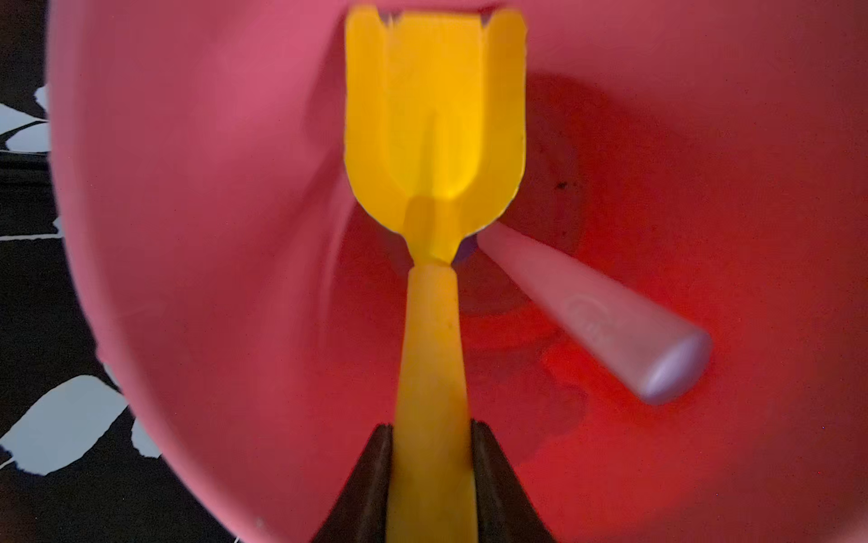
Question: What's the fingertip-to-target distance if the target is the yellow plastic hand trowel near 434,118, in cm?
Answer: Approx. 10.7 cm.

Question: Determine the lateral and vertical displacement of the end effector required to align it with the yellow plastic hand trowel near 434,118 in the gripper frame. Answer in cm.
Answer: 0.3 cm right and 8.2 cm up.

